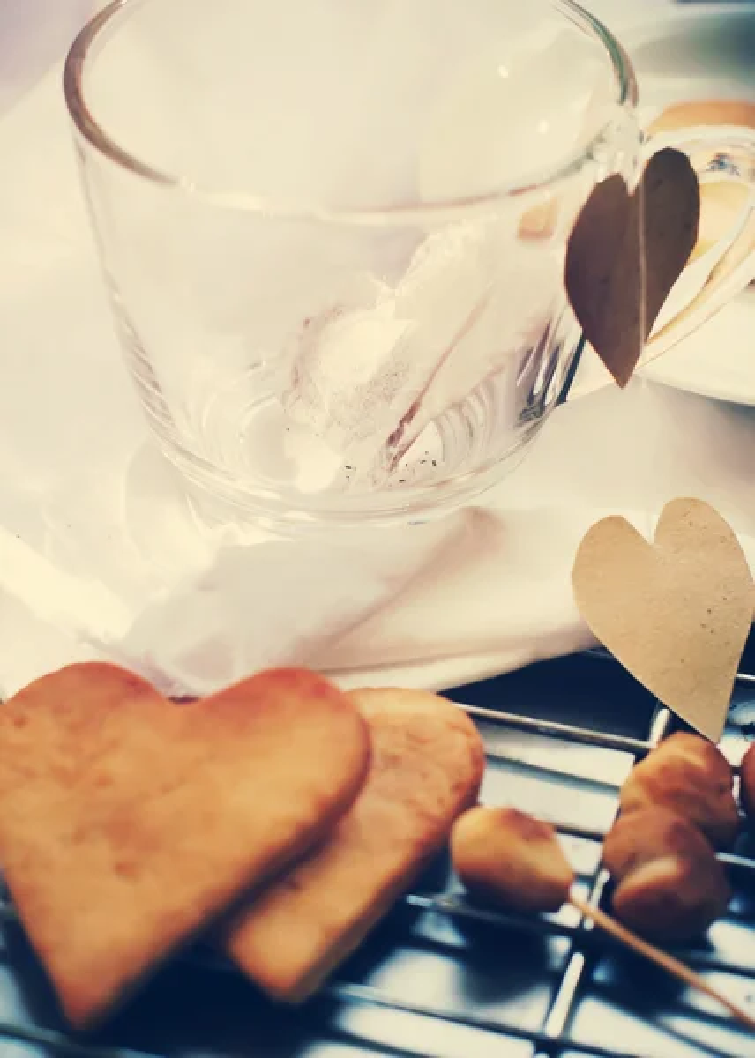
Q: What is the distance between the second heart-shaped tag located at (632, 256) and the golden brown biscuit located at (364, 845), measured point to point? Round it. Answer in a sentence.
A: The second heart-shaped tag located at (632, 256) and the golden brown biscuit located at (364, 845) are 11 centimeters apart.
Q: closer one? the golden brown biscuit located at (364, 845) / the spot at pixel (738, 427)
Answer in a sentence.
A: Depth-wise, of the golden brown biscuit located at (364, 845) and the spot at pixel (738, 427), the nearer is the golden brown biscuit located at (364, 845).
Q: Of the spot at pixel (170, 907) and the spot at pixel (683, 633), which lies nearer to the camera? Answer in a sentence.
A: Checking the spot at pixel (170, 907) against the spot at pixel (683, 633), the one with less depth is the spot at pixel (170, 907).
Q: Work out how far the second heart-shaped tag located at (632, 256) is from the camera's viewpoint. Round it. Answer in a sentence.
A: The photo places the second heart-shaped tag located at (632, 256) at a depth of 32 centimeters.
